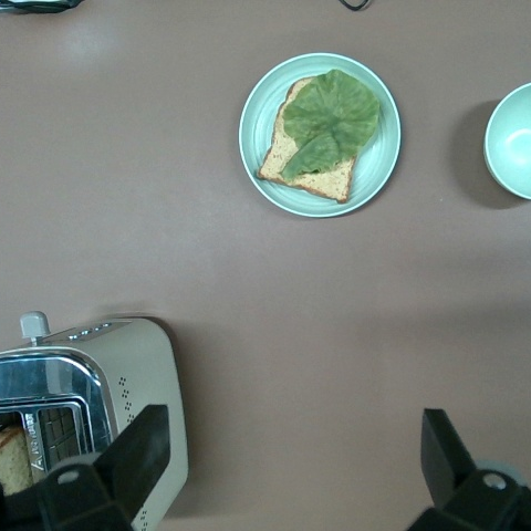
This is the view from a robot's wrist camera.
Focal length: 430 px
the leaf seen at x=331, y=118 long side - 6.0 inches
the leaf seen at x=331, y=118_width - 4.1 inches
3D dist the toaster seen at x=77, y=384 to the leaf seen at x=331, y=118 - 15.9 inches
